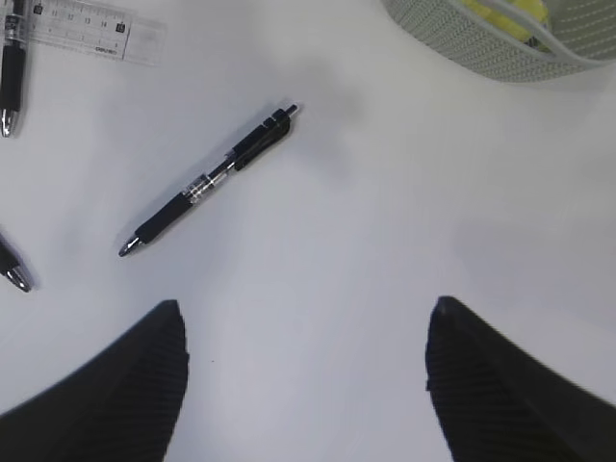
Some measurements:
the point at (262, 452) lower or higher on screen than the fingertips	Lower.
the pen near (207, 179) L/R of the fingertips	Left.
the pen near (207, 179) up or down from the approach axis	Down.
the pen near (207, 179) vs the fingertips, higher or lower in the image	Higher.
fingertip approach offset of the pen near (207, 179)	18.7 cm.
